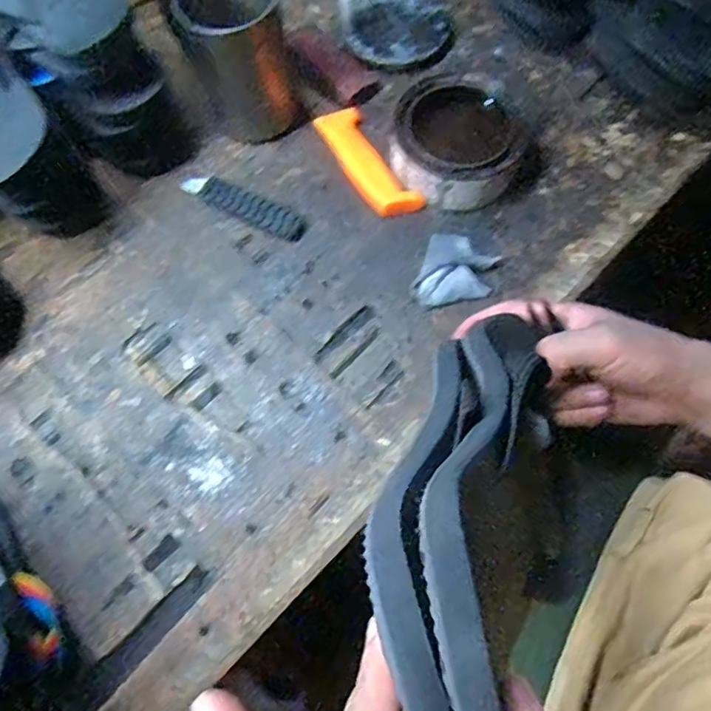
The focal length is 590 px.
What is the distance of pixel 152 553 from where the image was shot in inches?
15.59

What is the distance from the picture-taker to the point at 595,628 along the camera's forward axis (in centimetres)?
37.4

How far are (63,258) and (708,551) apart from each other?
52.8 centimetres

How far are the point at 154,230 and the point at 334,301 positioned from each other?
0.166m

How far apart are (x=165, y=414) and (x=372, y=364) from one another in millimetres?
157

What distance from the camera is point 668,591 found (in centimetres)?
37.7

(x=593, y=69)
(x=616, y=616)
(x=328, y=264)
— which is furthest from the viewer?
(x=593, y=69)

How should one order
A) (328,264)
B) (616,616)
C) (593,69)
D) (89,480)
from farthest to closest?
(593,69)
(328,264)
(89,480)
(616,616)

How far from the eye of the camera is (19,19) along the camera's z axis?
1.325ft

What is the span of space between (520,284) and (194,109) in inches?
12.13

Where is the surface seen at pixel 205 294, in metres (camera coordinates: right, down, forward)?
(-0.119, -0.048, 0.467)

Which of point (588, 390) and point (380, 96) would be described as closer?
point (588, 390)

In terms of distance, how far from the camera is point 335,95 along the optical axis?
0.519 metres

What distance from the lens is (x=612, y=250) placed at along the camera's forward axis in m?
0.478

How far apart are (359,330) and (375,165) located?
149 millimetres

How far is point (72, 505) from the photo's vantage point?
411 millimetres

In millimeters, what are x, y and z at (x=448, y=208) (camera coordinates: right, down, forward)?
(76, -120, 480)

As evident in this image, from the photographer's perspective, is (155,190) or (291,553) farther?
(155,190)

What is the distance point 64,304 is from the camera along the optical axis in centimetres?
46.9

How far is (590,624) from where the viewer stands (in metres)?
0.375

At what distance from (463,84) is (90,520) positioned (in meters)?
0.436

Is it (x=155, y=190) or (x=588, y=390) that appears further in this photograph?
(x=155, y=190)

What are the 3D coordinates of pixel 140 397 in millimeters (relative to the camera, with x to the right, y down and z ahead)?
(-161, 31, 441)
